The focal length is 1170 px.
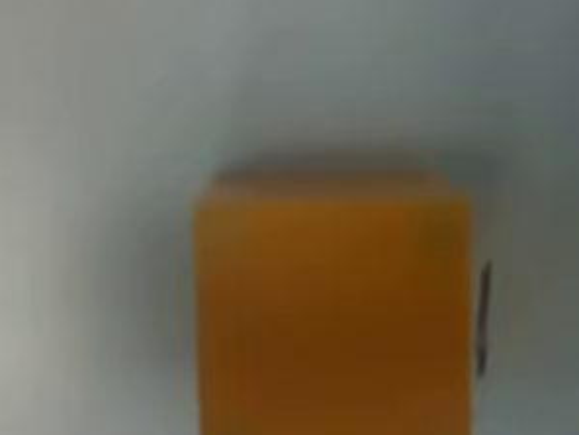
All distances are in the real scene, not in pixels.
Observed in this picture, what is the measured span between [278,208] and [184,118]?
0.046m

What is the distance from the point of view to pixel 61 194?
0.208 meters

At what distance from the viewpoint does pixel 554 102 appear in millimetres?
207

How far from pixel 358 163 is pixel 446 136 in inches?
0.64

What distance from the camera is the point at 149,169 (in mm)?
207

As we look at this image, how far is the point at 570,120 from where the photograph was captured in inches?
8.15

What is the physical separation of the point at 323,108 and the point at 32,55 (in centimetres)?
5.0

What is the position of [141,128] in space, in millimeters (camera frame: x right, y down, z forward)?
(-25, -15, 207)

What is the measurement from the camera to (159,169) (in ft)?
0.681

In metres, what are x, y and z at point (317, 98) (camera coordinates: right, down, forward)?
(0.005, -0.021, 0.207)

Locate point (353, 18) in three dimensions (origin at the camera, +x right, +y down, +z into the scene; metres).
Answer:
(0.011, -0.035, 0.206)

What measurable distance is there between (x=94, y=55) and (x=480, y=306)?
80 millimetres

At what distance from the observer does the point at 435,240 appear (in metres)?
0.168

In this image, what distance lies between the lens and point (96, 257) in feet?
0.684

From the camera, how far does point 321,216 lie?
167 millimetres

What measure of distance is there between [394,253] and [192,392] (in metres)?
0.059

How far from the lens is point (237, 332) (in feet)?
0.552

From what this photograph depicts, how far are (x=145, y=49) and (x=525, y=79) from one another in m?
0.066
